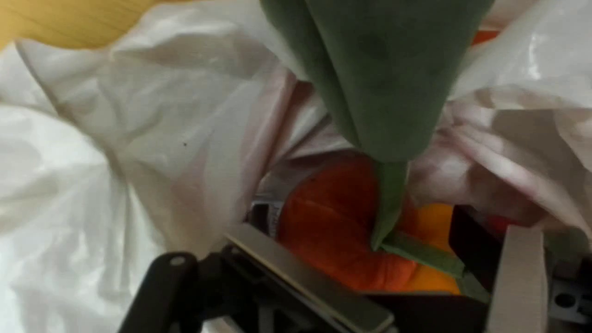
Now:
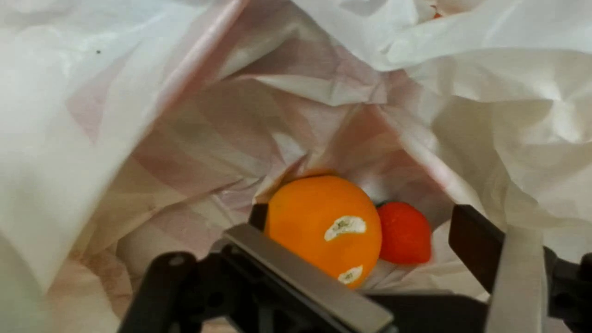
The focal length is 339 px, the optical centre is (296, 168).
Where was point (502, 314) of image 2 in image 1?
on the gripper
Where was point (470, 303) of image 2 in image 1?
on the gripper
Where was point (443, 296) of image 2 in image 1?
on the gripper
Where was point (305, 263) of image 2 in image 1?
on the gripper
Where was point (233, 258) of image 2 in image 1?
on the gripper
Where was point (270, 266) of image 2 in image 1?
on the gripper
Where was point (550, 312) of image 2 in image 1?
on the gripper
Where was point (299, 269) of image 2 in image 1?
on the gripper
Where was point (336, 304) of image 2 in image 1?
on the gripper
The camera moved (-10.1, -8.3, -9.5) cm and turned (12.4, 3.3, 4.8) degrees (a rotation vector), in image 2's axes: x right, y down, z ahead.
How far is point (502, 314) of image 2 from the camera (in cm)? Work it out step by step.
In image 1: it moves with the camera, so can't triangulate
Depth by eye ≈ 7.6 cm
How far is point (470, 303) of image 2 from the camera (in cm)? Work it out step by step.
In image 1: it moves with the camera, so can't triangulate
Depth by eye ≈ 9.1 cm
